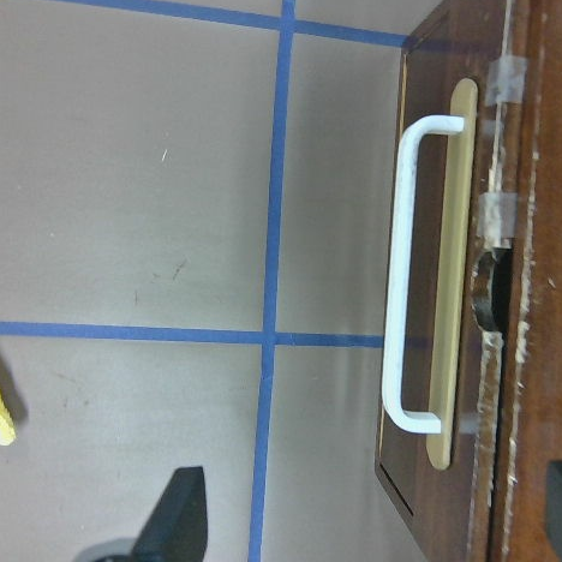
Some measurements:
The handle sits 298 mm from the camera.
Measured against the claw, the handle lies right.
